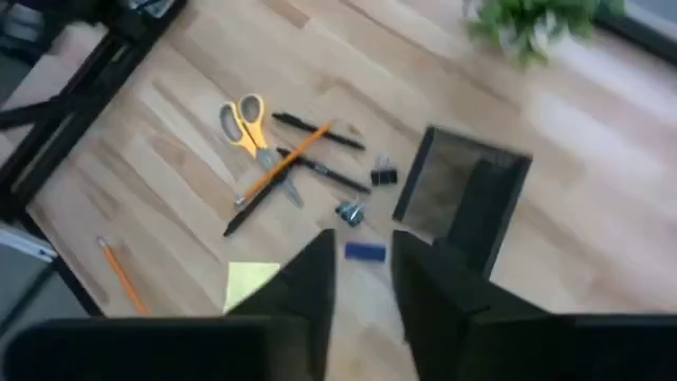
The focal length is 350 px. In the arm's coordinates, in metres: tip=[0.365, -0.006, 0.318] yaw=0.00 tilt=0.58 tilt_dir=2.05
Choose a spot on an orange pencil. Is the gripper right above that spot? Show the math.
Orange pencil: pixel (284, 161)
Where the gripper would land: (423, 242)
Error right in the picture ~ -0.178 m
Error up in the picture ~ 0.108 m
Picture right, in the arm's axes = (cos(yaw), sin(yaw)) = (cos(0.00), sin(0.00)) = (1.000, 0.000)
Picture up, in the arm's axes = (-sin(yaw), cos(yaw)) = (0.000, 1.000)
Move = error right * picture right + error up * picture up = -0.178 * (1.000, 0.000) + 0.108 * (0.000, 1.000) = (-0.178, 0.108) m
Target = tip + move = (0.365, -0.006) + (-0.178, 0.108) = (0.187, 0.102) m
Distance to move = sqrt((-0.178)**2 + 0.108**2) = 0.208 m
Lined up (within 0.02 m)? 0.208 >= 0.02, so no
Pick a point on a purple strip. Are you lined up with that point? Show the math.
Purple strip: pixel (365, 252)
Where the gripper would land: (423, 242)
Error right in the picture ~ -0.071 m
Error up in the picture ~ -0.012 m
Picture right, in the arm's axes = (cos(yaw), sin(yaw)) = (cos(0.00), sin(0.00)) = (1.000, 0.000)
Picture up, in the arm's axes = (-sin(yaw), cos(yaw)) = (0.000, 1.000)
Move = error right * picture right + error up * picture up = -0.071 * (1.000, 0.000) + (-0.012) * (0.000, 1.000) = (-0.071, -0.012) m
Target = tip + move = (0.365, -0.006) + (-0.071, -0.012) = (0.294, -0.018) m
Distance to move = sqrt((-0.071)**2 + (-0.012)**2) = 0.072 m
Lined up (within 0.02 m)? 0.072 >= 0.02, so no
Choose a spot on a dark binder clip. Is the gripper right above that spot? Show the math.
Dark binder clip: pixel (383, 171)
Where the gripper would land: (423, 242)
Error right in the picture ~ -0.047 m
Error up in the picture ~ 0.089 m
Picture right, in the arm's axes = (cos(yaw), sin(yaw)) = (cos(0.00), sin(0.00)) = (1.000, 0.000)
Picture up, in the arm's axes = (-sin(yaw), cos(yaw)) = (0.000, 1.000)
Move = error right * picture right + error up * picture up = -0.047 * (1.000, 0.000) + 0.089 * (0.000, 1.000) = (-0.047, 0.089) m
Target = tip + move = (0.365, -0.006) + (-0.047, 0.089) = (0.318, 0.083) m
Distance to move = sqrt((-0.047)**2 + 0.089**2) = 0.101 m
Lined up (within 0.02 m)? 0.101 >= 0.02, so no
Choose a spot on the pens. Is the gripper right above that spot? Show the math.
Pens: pixel (341, 140)
Where the gripper would land: (423, 242)
Error right in the picture ~ -0.103 m
Error up in the picture ~ 0.135 m
Picture right, in the arm's axes = (cos(yaw), sin(yaw)) = (cos(0.00), sin(0.00)) = (1.000, 0.000)
Picture up, in the arm's axes = (-sin(yaw), cos(yaw)) = (0.000, 1.000)
Move = error right * picture right + error up * picture up = -0.103 * (1.000, 0.000) + 0.135 * (0.000, 1.000) = (-0.103, 0.135) m
Target = tip + move = (0.365, -0.006) + (-0.103, 0.135) = (0.262, 0.129) m
Distance to move = sqrt((-0.103)**2 + 0.135**2) = 0.170 m
Lined up (within 0.02 m)? 0.170 >= 0.02, so no
